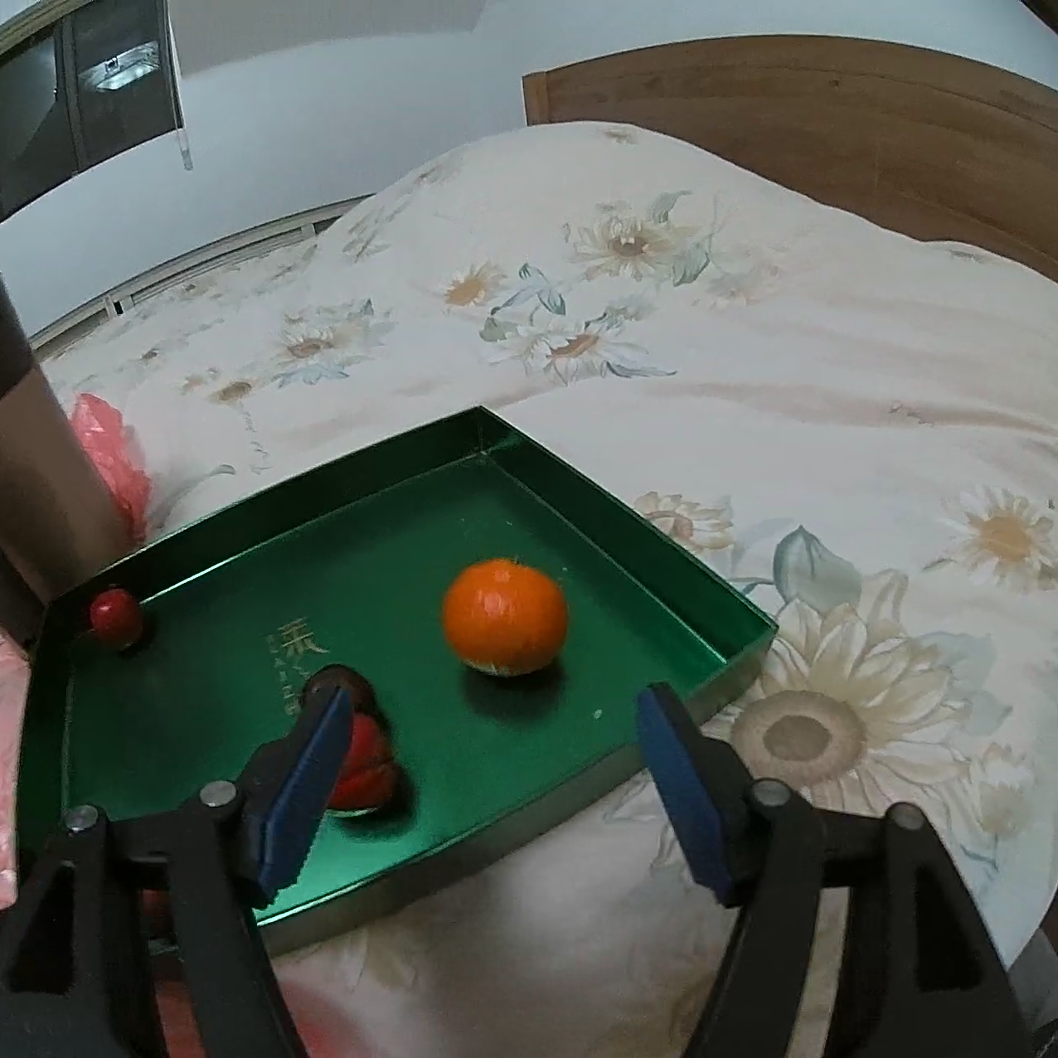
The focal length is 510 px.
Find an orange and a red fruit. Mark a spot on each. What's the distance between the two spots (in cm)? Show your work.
Orange: at (507, 615), depth ≈ 16.8 cm
Red fruit: at (115, 612), depth ≈ 20.8 cm
Difference across the image ≈ 19.9 cm
Depth difference = 20.8 − 16.8 = 4.0 cm
Distance = √(difference across the image² + depth difference²) = √(19.9² + 4.0²) = 20.3 cm
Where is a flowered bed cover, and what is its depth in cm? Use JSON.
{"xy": [880, 428], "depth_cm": 25.5}
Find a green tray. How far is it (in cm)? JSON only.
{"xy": [336, 563], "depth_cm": 25.3}
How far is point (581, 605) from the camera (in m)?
0.22
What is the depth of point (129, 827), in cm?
6.2
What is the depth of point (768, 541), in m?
0.21
